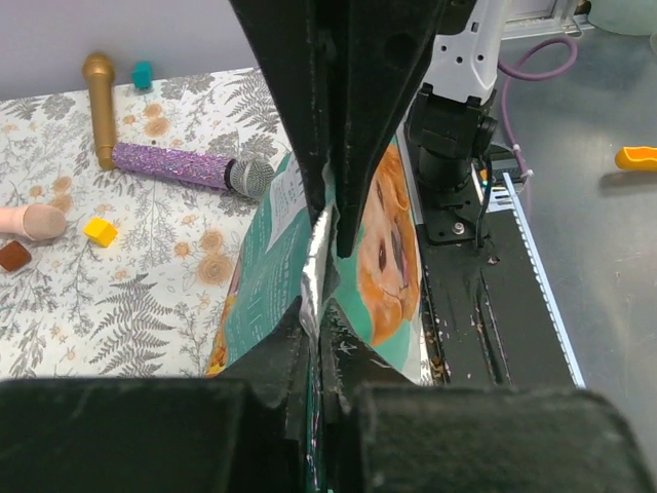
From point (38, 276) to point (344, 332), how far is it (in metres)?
0.584

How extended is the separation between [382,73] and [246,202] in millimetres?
498

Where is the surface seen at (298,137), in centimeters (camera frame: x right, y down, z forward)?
(-0.8, -2.9, 11.9)

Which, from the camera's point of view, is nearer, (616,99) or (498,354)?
(498,354)

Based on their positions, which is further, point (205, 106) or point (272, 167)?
point (205, 106)

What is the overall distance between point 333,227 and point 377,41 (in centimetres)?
5.8

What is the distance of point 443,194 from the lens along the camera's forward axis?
54.4cm

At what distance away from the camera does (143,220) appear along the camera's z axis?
1.920 feet

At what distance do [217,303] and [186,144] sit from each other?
0.269 metres

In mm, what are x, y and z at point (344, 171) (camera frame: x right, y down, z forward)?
(4, -22, 127)

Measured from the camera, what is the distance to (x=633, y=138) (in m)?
0.578

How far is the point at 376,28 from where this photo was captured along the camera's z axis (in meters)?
0.094

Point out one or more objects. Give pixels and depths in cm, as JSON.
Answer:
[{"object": "purple microphone", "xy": [183, 166], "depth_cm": 58.4}]

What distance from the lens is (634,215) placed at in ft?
1.708

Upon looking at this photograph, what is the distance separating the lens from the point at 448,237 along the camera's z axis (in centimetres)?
51.9

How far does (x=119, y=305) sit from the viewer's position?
524 mm

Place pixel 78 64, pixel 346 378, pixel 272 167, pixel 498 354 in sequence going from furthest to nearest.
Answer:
pixel 78 64
pixel 272 167
pixel 498 354
pixel 346 378

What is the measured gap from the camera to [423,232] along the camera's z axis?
53.0 cm
